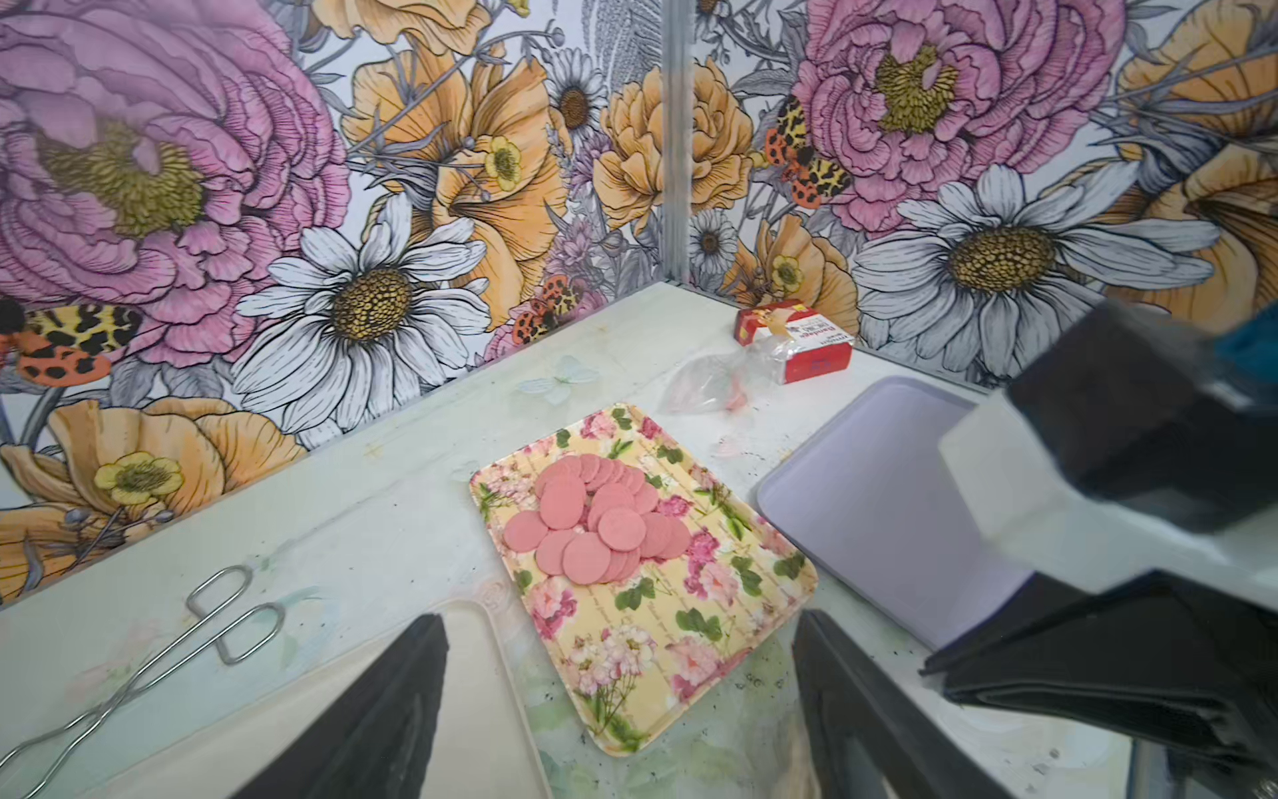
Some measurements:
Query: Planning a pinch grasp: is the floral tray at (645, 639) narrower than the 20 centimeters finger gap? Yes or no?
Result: No.
